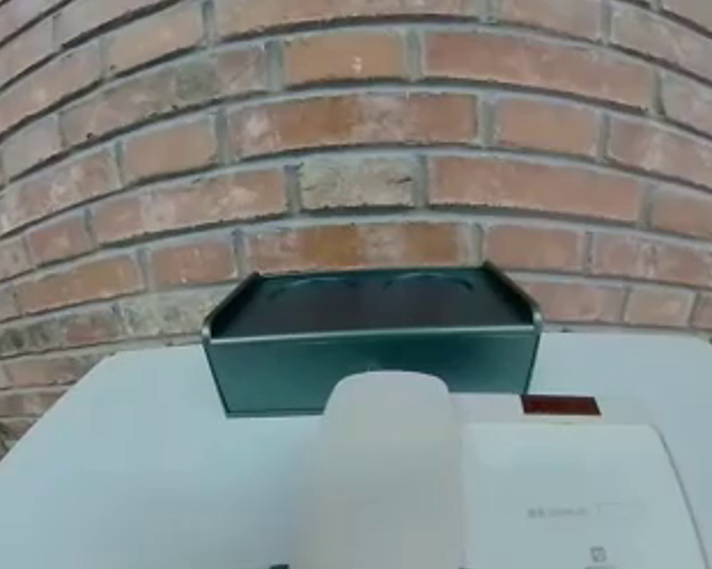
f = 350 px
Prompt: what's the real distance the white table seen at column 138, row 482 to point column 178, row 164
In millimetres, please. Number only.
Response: 305

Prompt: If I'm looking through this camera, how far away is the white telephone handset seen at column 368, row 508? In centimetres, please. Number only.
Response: 7.2

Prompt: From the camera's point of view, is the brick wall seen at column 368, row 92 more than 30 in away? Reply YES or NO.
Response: NO

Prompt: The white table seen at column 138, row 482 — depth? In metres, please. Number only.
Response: 0.197

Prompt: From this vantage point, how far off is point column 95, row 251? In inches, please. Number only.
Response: 15.1

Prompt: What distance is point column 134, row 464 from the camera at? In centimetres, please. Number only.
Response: 21.6

